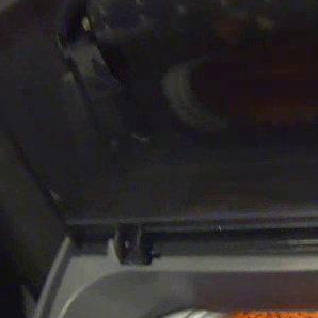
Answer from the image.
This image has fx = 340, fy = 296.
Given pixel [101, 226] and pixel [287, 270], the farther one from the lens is pixel [101, 226].
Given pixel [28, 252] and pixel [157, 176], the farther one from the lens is pixel [28, 252].
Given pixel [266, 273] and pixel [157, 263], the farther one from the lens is pixel [157, 263].
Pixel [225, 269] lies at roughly 0.233 metres from the camera.
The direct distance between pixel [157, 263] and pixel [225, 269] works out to 0.057 metres.
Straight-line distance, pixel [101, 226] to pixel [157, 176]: 0.084 metres.
